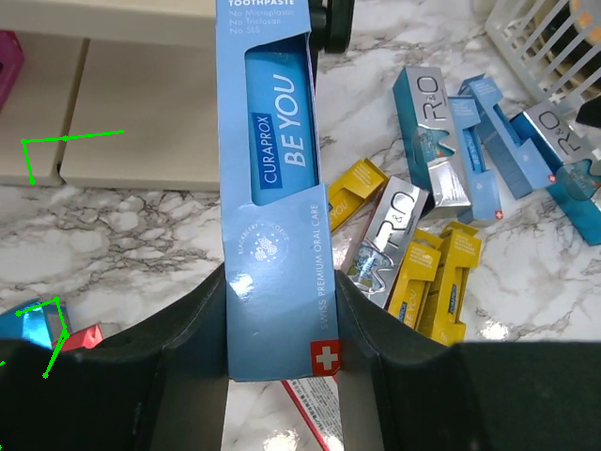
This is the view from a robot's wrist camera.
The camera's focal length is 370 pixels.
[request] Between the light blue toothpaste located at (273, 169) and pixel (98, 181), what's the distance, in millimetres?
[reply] 319
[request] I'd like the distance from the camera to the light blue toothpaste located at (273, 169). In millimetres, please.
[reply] 135
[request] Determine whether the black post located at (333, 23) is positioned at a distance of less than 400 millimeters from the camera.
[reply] yes
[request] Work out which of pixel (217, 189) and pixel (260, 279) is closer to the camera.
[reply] pixel (260, 279)
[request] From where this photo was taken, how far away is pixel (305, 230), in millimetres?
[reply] 126
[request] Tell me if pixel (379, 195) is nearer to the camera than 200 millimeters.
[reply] no
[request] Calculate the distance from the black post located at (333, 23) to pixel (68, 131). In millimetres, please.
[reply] 326
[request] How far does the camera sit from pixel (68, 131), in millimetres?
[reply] 391
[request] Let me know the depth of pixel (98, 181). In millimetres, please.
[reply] 380
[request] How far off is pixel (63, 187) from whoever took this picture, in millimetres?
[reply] 395
